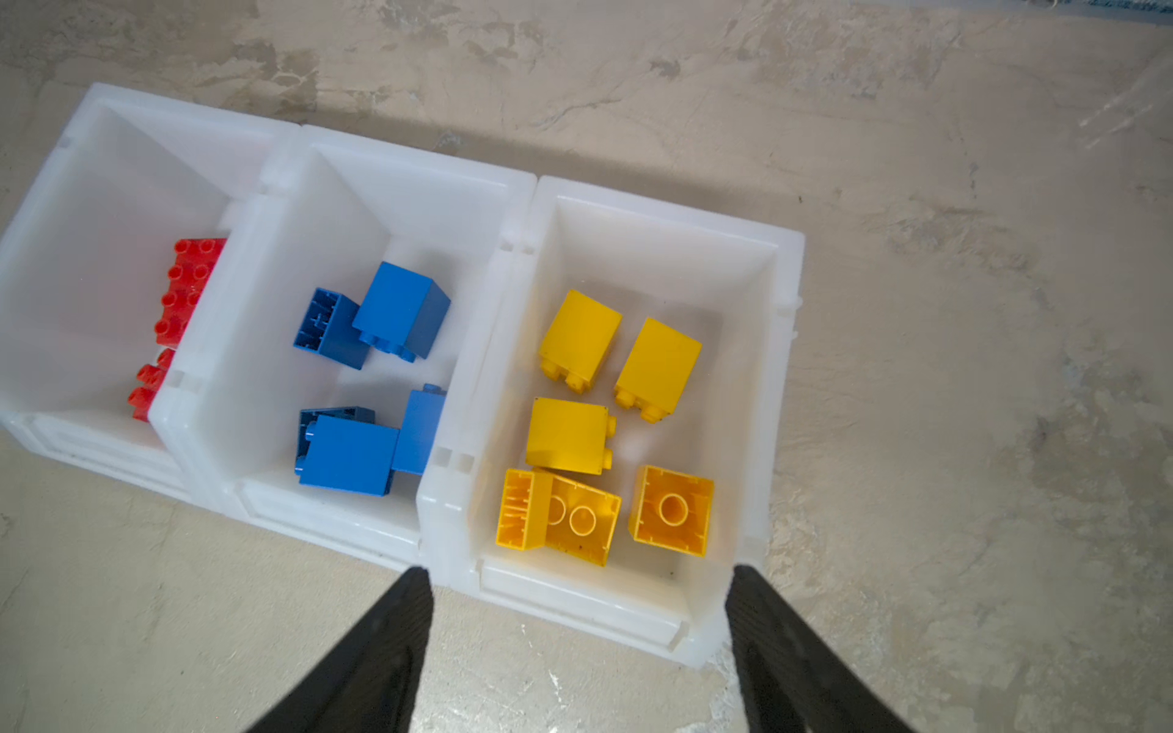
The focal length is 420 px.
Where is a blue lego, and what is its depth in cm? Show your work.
Pixel: (405, 303)
Endpoints: (384, 351), (418, 274)
Span in pixels = √((418 - 384)² + (351 - 274)²) = 84 px
True span ≈ 4.3 cm
Depth = focal length · true span / span in pixels = 420 · 4.3 / 84 = 21.5 cm
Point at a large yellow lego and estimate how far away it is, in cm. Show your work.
Pixel: (654, 377)
Endpoints: (639, 408), (676, 330)
Span in pixels = √((676 - 639)² + (408 - 330)²) = 86 px
True span ≈ 4.2 cm
Depth = focal length · true span / span in pixels = 420 · 4.2 / 86 = 20.5 cm
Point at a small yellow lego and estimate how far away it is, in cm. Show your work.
Pixel: (572, 429)
Endpoints: (529, 430), (605, 441)
Span in pixels = √((605 - 529)² + (441 - 430)²) = 77 px
True span ≈ 3.8 cm
Depth = focal length · true span / span in pixels = 420 · 3.8 / 77 = 20.7 cm
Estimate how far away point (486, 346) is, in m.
0.172
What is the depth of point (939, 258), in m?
0.257
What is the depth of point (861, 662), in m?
0.209
